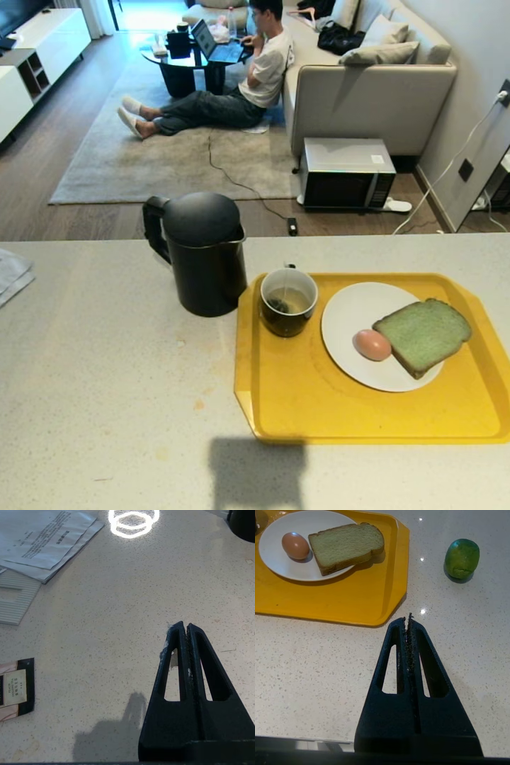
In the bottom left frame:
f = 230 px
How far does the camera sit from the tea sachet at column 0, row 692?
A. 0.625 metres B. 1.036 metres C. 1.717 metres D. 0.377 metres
D
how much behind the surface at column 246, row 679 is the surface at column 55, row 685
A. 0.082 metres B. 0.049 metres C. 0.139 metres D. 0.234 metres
B
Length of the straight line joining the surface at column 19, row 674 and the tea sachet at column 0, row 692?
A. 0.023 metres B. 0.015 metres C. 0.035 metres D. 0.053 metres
C
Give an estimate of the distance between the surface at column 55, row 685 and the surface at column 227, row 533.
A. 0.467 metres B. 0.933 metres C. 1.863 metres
A
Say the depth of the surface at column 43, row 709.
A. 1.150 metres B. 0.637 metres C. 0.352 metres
C
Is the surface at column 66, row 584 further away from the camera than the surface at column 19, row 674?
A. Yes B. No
A
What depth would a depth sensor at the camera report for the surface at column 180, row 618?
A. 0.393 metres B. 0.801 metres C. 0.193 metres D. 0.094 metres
A
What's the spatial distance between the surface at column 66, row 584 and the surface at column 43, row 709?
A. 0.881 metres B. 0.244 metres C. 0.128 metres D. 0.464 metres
B
